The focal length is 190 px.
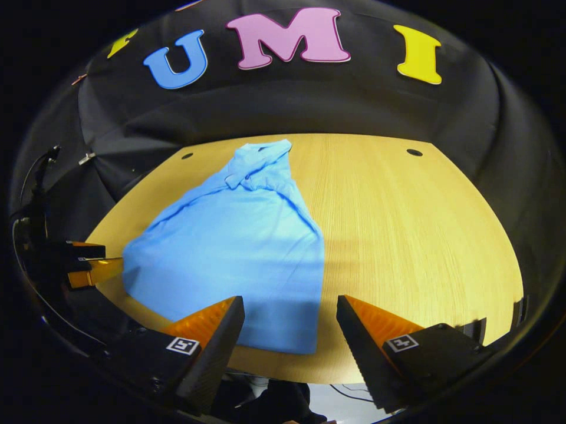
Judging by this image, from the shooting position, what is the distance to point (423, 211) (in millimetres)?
259

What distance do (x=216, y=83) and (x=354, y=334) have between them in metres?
0.749

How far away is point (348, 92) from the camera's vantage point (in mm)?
448

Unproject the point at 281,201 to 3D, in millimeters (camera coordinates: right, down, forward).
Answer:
(-3, -22, 328)

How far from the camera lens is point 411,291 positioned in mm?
167

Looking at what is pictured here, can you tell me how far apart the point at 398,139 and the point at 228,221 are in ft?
2.013

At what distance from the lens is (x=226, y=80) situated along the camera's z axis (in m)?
0.458

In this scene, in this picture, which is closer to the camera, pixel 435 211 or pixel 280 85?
pixel 435 211

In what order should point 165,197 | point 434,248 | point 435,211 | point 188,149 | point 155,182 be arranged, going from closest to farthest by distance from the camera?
point 434,248, point 435,211, point 165,197, point 155,182, point 188,149

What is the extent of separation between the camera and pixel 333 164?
0.416 m

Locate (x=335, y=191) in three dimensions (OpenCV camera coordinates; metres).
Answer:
(0.097, -0.044, 0.334)

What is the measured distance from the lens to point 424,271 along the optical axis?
18.1 cm

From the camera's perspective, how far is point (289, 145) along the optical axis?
517 mm

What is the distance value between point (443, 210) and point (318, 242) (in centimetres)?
24.8

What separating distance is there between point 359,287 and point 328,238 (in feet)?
0.295

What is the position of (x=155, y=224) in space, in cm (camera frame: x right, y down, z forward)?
(-26.9, 2.7, 33.3)

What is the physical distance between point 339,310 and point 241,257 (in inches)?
6.33

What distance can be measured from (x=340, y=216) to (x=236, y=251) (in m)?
0.168

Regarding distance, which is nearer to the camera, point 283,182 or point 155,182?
point 283,182

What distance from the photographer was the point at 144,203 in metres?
0.438

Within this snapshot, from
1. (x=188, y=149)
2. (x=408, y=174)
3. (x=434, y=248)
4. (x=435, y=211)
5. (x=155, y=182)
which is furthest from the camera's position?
(x=188, y=149)

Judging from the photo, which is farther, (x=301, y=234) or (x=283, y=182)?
(x=283, y=182)

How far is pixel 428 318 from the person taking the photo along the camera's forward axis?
0.435 ft
